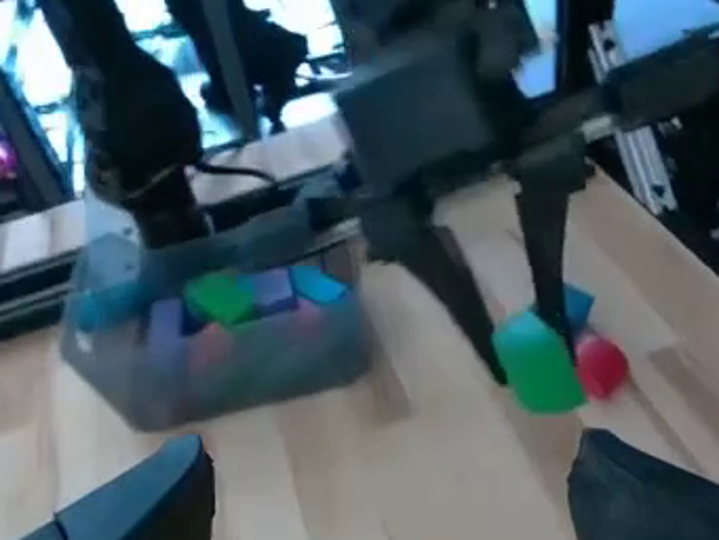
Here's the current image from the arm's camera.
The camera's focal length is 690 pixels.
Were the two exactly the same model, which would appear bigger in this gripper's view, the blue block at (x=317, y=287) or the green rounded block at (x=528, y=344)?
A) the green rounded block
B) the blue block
A
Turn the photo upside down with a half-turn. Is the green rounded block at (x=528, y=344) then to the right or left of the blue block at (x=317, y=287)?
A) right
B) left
B
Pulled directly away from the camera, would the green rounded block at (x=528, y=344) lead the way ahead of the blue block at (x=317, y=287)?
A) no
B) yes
A
